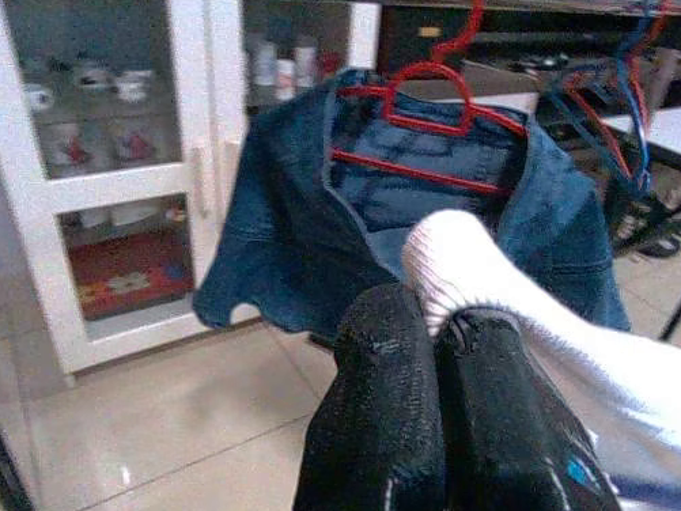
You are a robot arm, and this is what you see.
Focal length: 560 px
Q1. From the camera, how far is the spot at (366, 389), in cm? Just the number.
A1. 6.5

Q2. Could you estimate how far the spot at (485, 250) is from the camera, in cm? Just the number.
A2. 9.0

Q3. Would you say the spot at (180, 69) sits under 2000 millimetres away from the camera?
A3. yes

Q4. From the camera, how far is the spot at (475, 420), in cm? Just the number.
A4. 6.4

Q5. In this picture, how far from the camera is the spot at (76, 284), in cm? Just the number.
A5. 118.4

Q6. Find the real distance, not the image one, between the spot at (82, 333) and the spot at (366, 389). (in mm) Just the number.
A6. 1178

